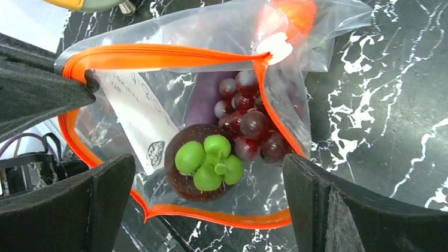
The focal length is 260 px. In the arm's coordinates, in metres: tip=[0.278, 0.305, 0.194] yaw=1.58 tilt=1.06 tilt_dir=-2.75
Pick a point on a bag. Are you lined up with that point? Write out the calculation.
Bag: pixel (159, 63)
Going straight down, the gripper lands at: (244, 155)
Gap right in the image: about 0.004 m
Gap up in the image: about 0.044 m
Image right, in the arm's axes = (cos(yaw), sin(yaw)) = (cos(1.58), sin(1.58)) = (-0.009, 1.000)
Image up, in the arm's axes = (-sin(yaw), cos(yaw)) = (-1.000, -0.009)
Move = gap right * image right + gap up * image up = 0.004 * (-0.009, 1.000) + 0.044 * (-1.000, -0.009) = (-0.044, 0.004) m
Goal = tip + move = (0.278, 0.305) + (-0.044, 0.004) = (0.234, 0.309) m
Length of the move = sqrt((-0.044)^2 + 0.004^2) = 0.044 m
Lined up (within 0.02 m)? 0.044 >= 0.02, so no
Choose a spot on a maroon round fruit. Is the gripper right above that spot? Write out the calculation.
Maroon round fruit: pixel (254, 127)
Going straight down, the gripper lands at: (244, 155)
Gap right in the image: about 0.011 m
Gap up in the image: about 0.019 m
Image right, in the arm's axes = (cos(yaw), sin(yaw)) = (cos(1.58), sin(1.58)) = (-0.009, 1.000)
Image up, in the arm's axes = (-sin(yaw), cos(yaw)) = (-1.000, -0.009)
Move = gap right * image right + gap up * image up = 0.011 * (-0.009, 1.000) + 0.019 * (-1.000, -0.009) = (-0.019, 0.011) m
Goal = tip + move = (0.278, 0.305) + (-0.019, 0.011) = (0.259, 0.316) m
Length of the move = sqrt((-0.019)^2 + 0.011^2) = 0.022 m
Lined up (within 0.02 m)? 0.022 >= 0.02, so no
